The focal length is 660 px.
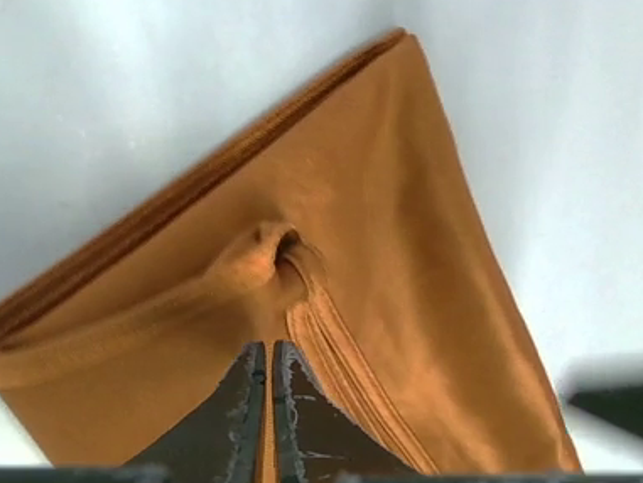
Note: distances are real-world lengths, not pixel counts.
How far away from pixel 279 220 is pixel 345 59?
0.161 ft

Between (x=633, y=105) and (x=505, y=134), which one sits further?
(x=633, y=105)

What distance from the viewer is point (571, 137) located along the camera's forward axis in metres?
0.265

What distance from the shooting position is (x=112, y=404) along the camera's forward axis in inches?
6.69

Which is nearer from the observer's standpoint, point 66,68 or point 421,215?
point 66,68

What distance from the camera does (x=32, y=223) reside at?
15.2 cm

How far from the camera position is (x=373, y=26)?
0.194m

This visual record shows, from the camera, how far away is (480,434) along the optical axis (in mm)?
264

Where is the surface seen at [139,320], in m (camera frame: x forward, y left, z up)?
(0.169, 0.048, -0.020)

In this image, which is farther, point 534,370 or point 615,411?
point 534,370

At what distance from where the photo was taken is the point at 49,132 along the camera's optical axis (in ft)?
0.487

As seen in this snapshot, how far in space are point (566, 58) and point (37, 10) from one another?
18.6cm

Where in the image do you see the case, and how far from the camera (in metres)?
(404, 255), 0.224 metres

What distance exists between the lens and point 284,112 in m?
0.183

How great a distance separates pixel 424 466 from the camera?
0.250 meters

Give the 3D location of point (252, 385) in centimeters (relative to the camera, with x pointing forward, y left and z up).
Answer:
(11.2, 1.2, -2.5)

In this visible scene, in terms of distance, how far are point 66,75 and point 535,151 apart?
0.571 feet

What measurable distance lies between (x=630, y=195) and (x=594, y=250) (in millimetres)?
30
